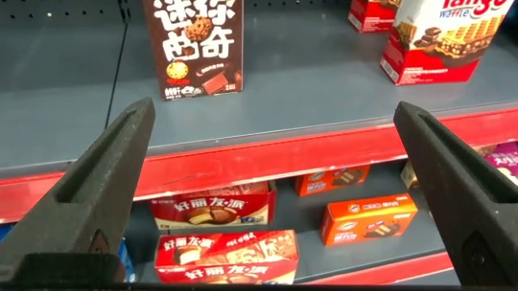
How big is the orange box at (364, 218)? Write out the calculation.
Real size: about 15.6 cm
Opposite edges: (322, 225), (417, 211)
Apparent size = sqrt((417 - 322)^2 + (225 - 211)^2) = 96 px
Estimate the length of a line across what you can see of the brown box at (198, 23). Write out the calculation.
Real size: about 7.8 cm
Opposite edges: (148, 23), (243, 23)
Apparent size = 243 - 148 = 95 px
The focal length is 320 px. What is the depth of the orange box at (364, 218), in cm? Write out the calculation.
Depth = focal length * real size / apparent size = 320 * 15.6 / 96 = 52.0 cm
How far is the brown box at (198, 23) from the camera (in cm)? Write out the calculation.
Depth = focal length * real size / apparent size = 320 * 7.8 / 95 = 26.3 cm
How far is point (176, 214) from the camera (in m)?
0.562
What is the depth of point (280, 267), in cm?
46.9
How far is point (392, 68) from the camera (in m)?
0.320
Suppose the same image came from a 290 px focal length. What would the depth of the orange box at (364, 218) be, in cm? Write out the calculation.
Depth = focal length * real size / apparent size = 290 * 15.6 / 96 = 47.1 cm
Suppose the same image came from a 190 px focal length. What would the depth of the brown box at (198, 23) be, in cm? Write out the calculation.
Depth = focal length * real size / apparent size = 190 * 7.8 / 95 = 15.6 cm
